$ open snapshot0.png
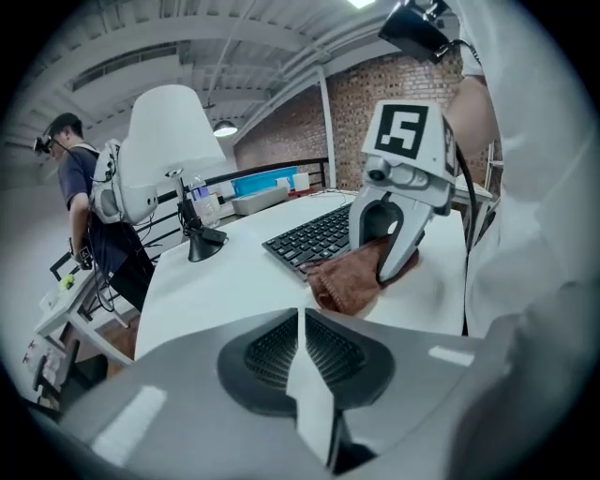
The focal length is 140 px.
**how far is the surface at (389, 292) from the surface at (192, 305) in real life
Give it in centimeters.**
28

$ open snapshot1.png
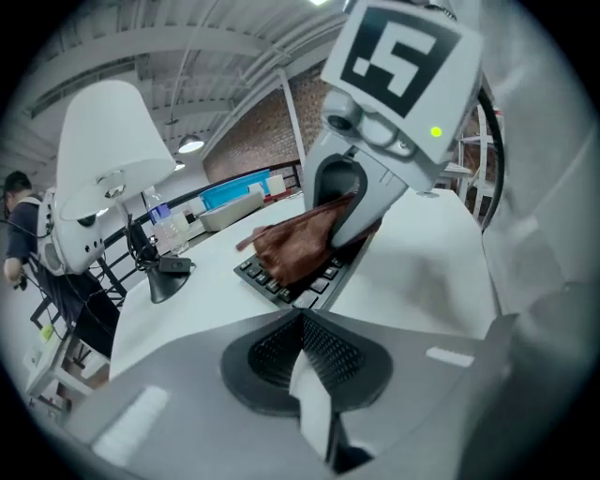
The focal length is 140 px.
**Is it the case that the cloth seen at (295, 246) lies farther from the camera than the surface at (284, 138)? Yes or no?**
No

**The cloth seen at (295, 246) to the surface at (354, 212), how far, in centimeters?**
6

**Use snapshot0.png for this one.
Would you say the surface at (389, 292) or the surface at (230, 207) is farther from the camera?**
surface at (230, 207)

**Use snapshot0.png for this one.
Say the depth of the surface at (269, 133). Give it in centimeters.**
325

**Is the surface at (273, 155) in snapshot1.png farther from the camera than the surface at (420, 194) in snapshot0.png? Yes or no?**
Yes

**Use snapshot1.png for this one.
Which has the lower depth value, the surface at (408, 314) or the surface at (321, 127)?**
surface at (408, 314)

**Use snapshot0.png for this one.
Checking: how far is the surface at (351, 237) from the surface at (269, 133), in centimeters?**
429

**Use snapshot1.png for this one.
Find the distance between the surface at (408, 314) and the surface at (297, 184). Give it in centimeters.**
252

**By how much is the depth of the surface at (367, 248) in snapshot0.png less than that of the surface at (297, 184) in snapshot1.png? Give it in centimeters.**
223

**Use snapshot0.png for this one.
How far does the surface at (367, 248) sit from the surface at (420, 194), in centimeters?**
8

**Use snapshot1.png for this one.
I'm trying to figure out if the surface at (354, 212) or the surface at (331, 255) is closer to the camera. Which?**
surface at (354, 212)

